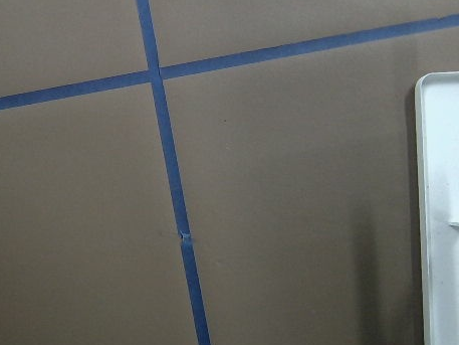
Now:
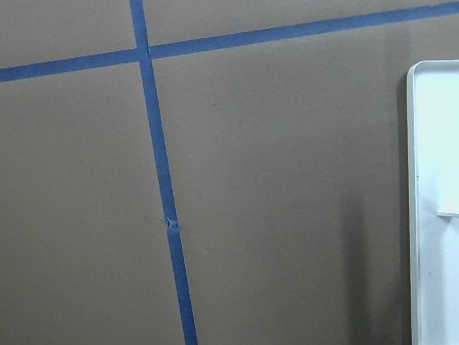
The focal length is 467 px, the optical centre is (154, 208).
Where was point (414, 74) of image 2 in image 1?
[422, 86]
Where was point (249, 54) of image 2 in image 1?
[257, 72]
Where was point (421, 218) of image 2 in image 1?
[432, 228]
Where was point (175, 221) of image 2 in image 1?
[188, 234]
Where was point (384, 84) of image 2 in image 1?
[392, 97]
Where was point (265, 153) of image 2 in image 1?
[275, 167]
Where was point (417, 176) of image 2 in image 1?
[427, 186]
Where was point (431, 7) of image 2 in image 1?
[438, 19]
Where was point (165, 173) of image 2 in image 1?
[177, 188]
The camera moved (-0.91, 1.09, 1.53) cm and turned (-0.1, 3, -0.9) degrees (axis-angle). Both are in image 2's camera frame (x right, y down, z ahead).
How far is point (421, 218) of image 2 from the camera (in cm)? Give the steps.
Match in image 1: (432, 228)
Lens distortion: small
Without the rotation = (432, 228) rotated by (0.1, -3, 0.9) degrees = (400, 231)
Shift in x = 400 - 421 = -21 px
Pixels from centre = 400 - 154 = 246 px
Depth = (focal length * move right - pixels from centre * move ahead) / shift = (467 * (-0.91) - 246 * 1.53) / (-21) = (-424.97 - 376.38) / (-21) = -801.35 / (-21) = 38.2 cm
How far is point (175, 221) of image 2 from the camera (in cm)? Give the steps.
Match in image 1: (188, 234)
Lens distortion: small
Without the rotation = (188, 234) rotated by (0.1, -3, 0.9) degrees = (163, 233)
Shift in x = 163 - 175 = -12 px
Pixels from centre = 163 - 154 = 9 px
Depth = (focal length * move right - pixels from centre * move ahead) / shift = (467 * (-0.91) - 9 * 1.53) / (-12) = (-424.97 - 13.77) / (-12) = -438.74 / (-12) = 36.6 cm
